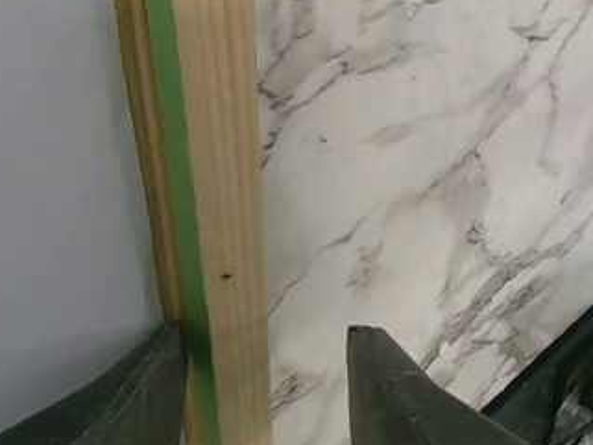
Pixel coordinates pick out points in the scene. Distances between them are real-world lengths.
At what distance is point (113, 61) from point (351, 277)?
105 millimetres

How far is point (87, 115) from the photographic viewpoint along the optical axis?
123 mm

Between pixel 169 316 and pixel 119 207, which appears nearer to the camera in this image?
pixel 119 207

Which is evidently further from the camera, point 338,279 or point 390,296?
point 390,296

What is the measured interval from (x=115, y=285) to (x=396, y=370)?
0.062 m

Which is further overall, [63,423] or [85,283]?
[85,283]

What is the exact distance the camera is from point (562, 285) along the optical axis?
13.79 inches

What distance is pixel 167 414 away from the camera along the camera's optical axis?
0.404ft

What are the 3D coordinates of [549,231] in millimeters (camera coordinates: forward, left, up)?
(305, -107, -4)

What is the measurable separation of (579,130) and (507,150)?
0.180 ft

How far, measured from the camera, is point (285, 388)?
207 millimetres

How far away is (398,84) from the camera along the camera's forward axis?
18.2 centimetres

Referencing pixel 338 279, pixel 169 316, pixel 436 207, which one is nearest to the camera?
pixel 169 316

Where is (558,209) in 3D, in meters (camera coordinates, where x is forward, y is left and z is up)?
(0.301, -0.110, 0.005)

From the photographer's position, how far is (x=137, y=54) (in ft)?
0.407

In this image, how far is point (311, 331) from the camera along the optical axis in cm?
20.4

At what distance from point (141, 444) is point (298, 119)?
8.4 cm

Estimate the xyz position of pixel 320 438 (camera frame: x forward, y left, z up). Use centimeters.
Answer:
(23.7, -0.8, -7.2)

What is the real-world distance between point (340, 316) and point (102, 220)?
3.73 inches

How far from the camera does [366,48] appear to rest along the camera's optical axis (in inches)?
6.61

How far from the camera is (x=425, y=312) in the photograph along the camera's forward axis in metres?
0.253

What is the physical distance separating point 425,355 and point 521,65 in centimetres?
11.0

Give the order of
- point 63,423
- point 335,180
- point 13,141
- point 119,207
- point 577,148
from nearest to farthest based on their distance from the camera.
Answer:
point 63,423, point 13,141, point 119,207, point 335,180, point 577,148
